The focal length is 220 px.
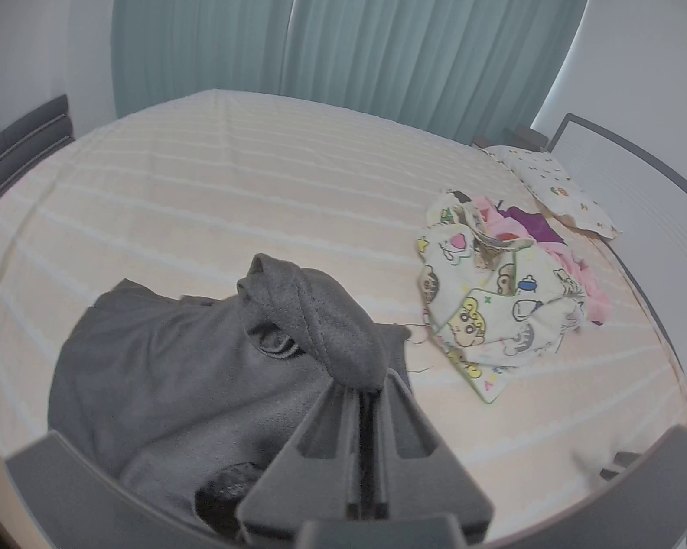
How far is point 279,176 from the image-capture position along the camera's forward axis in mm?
373

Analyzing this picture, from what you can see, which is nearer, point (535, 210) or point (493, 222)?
point (493, 222)

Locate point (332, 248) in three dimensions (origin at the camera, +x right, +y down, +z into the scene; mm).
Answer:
(-14, -33, 283)

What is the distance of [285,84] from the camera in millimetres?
1106

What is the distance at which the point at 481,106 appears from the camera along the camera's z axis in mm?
1060

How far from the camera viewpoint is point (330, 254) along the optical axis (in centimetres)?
27.6

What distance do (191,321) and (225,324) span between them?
0.100 feet

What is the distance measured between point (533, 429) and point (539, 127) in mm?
1732

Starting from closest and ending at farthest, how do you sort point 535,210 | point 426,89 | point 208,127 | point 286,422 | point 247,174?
1. point 286,422
2. point 247,174
3. point 208,127
4. point 535,210
5. point 426,89

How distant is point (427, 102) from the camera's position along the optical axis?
109.4 cm

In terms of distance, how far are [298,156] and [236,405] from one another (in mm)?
459

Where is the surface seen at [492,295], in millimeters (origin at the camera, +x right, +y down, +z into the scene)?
(141, 22, 189)

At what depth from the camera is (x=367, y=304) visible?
0.782ft

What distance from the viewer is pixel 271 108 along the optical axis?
2.318 ft

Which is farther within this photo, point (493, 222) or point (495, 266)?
point (493, 222)

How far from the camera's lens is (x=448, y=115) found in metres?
1.131

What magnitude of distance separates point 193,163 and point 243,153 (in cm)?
10.4

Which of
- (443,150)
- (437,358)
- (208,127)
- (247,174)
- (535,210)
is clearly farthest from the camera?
(443,150)

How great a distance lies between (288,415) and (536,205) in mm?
903

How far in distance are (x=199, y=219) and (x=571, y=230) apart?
103.6 centimetres

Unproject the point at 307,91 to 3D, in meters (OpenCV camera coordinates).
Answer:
(-0.248, -1.125, 1.135)

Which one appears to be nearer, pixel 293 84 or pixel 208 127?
pixel 208 127

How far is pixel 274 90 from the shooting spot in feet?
3.721
